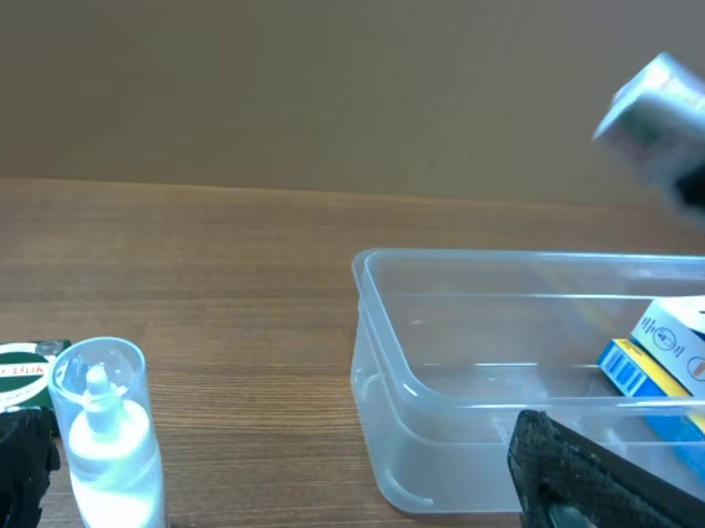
Operator: camera to the blue-and-yellow box at (648, 377) distance pls
Measure in centimeters.
Robot: 32.3 centimetres.
Operator: Which way should I jog the tool to line it up with the blue-and-yellow box at (648, 377), left or right?
Robot: Right.
